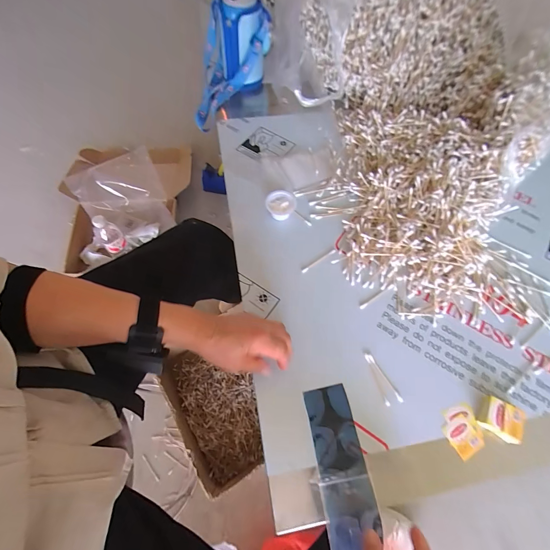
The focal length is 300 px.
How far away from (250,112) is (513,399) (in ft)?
2.429

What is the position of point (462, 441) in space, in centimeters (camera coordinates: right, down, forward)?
(24.8, 22.0, 39.2)

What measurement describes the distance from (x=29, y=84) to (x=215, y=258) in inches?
45.17

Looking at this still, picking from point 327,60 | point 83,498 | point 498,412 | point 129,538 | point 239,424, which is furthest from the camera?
point 239,424

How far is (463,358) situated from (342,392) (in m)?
0.194

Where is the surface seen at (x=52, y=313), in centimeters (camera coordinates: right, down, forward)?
(-21.8, 3.8, 29.0)

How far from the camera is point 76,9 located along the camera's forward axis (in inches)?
42.48

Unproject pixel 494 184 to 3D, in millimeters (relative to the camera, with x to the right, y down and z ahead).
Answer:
(365, -151, 490)

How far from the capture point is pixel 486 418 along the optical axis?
39.4 centimetres

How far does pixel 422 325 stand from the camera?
1.519 feet

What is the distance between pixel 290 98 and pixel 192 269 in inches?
16.42

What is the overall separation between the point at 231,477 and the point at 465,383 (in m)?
0.570

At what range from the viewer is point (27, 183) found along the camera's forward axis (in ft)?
3.877

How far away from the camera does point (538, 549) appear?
0.706 meters

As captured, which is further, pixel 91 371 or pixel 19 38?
pixel 19 38

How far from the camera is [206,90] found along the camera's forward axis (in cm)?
69.1

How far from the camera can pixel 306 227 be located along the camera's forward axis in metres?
0.531

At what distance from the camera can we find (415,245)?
491 millimetres

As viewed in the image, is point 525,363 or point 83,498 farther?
point 525,363

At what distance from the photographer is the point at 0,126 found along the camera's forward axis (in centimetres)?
110.6

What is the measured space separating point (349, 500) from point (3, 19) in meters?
1.742

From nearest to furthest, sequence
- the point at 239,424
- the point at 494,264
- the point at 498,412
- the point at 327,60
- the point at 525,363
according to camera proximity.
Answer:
the point at 498,412 < the point at 525,363 < the point at 494,264 < the point at 327,60 < the point at 239,424

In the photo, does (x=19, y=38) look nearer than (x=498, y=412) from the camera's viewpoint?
No
